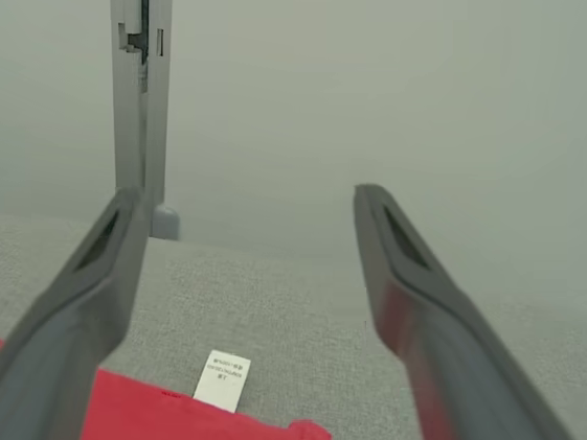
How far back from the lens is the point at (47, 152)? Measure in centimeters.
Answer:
around 73.1 cm
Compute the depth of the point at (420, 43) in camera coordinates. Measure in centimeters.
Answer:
around 62.4 cm
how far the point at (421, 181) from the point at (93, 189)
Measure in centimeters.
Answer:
around 47.4 cm
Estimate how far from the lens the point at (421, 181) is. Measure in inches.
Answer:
around 28.2 in
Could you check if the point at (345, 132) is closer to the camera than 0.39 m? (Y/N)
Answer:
N
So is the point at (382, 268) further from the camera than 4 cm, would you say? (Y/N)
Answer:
Y
